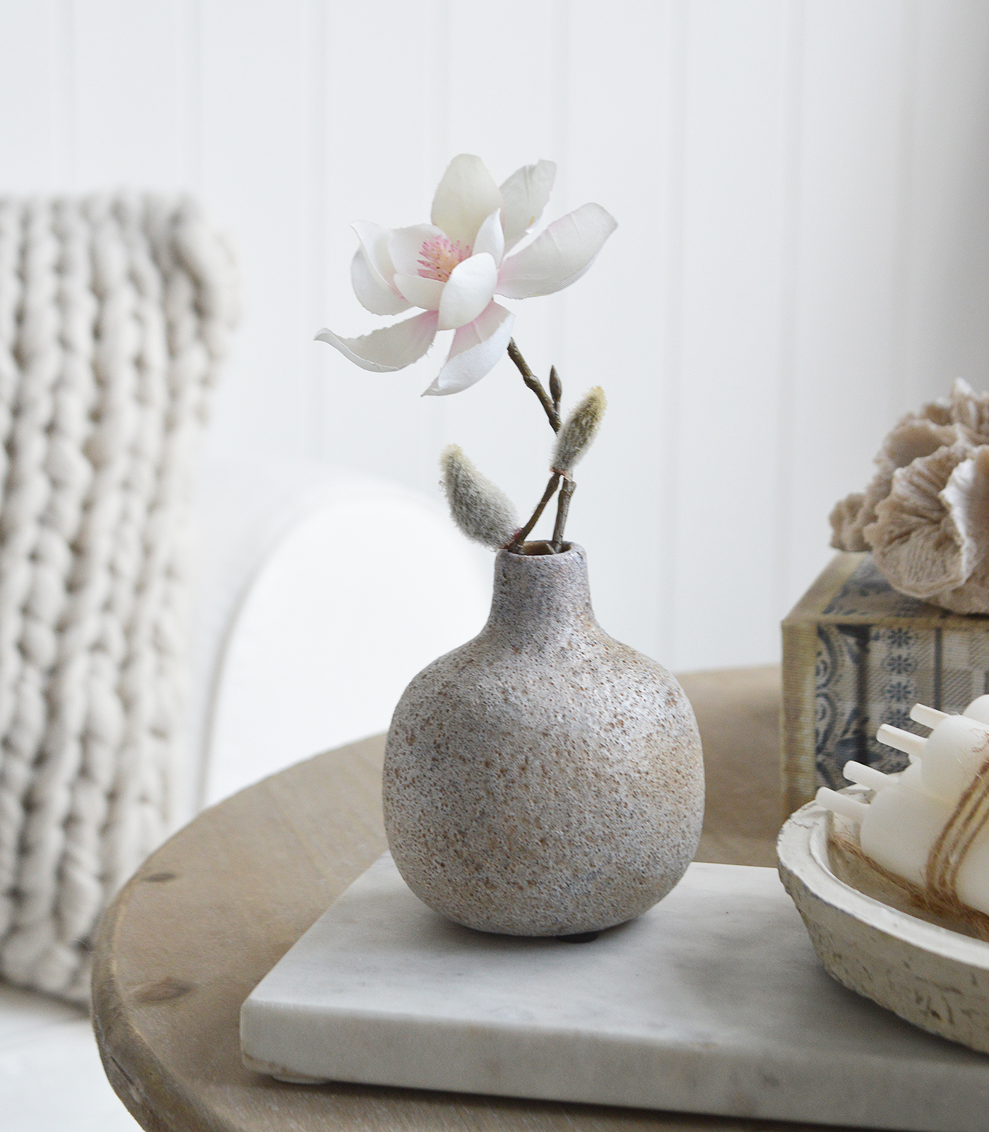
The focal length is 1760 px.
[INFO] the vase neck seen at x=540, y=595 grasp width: 0.04 m
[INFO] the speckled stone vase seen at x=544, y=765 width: 0.11 m
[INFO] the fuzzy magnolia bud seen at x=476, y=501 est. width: 0.02 m
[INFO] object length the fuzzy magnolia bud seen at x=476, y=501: 0.04 m
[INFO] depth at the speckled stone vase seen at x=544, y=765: 0.60 m
